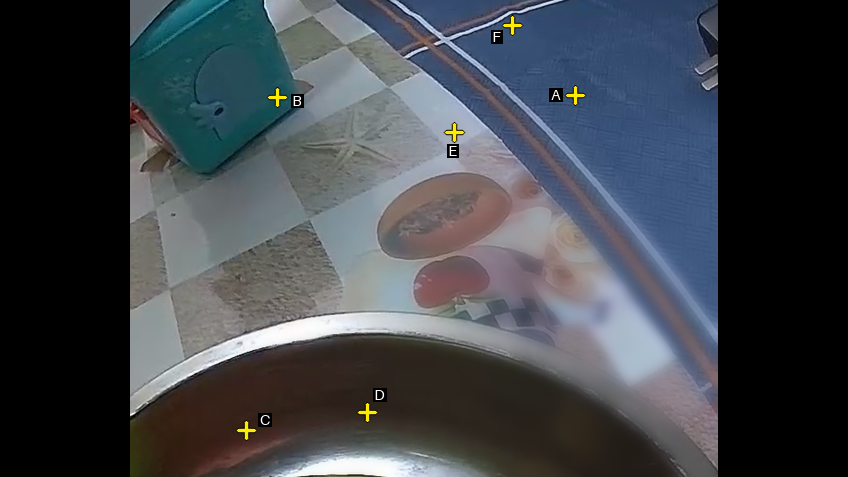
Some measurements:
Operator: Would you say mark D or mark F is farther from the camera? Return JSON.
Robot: {"estimate": "mark F"}
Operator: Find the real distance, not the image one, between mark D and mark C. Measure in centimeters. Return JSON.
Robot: {"estimate_cm": 3.9}
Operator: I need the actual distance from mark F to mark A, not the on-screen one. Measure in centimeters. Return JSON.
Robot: {"estimate_cm": 7.6}
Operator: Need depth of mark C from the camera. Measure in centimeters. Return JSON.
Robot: {"estimate_cm": 15.2}
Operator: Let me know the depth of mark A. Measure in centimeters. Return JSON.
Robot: {"estimate_cm": 24.5}
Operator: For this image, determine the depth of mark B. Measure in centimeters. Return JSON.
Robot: {"estimate_cm": 26.2}
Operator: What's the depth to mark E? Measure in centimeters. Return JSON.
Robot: {"estimate_cm": 23.8}
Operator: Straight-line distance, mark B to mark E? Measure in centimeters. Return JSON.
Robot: {"estimate_cm": 9.2}
